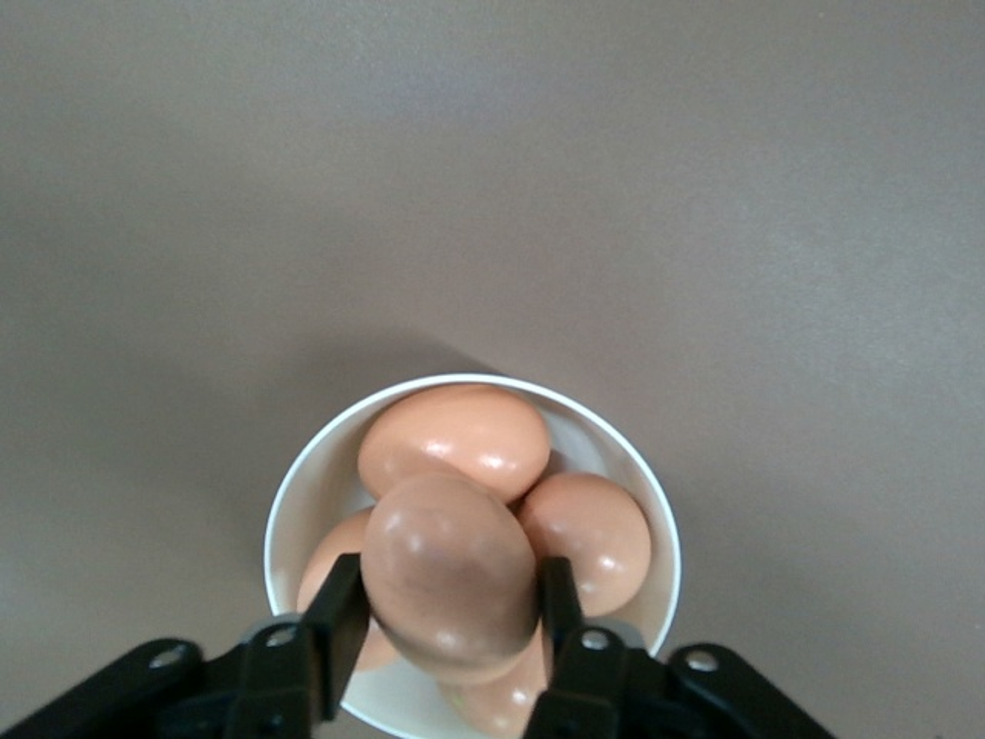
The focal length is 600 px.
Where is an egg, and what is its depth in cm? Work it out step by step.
Pixel: (473, 430)
Opposite edges: (366, 438), (550, 445)
Span in the image = sqrt((550 - 366)^2 + (445 - 438)^2) = 184 px
Actual span ≈ 5.4 cm
Distance = focal length * actual span / span in the image = 600 * 5.4 / 184 = 17.6 cm
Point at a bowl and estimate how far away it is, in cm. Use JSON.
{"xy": [394, 696], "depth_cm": 18.3}
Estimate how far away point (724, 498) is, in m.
0.210
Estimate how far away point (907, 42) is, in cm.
17.8
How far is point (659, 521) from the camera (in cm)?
16.6
